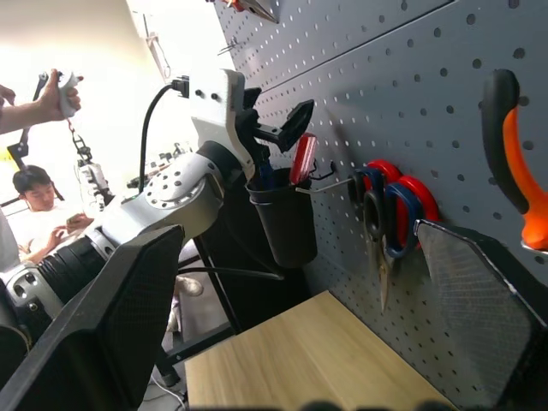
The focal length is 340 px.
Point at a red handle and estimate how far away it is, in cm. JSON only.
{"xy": [302, 158], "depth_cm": 38.6}
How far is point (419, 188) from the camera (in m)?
0.264
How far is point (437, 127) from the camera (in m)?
0.230
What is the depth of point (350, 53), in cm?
28.9
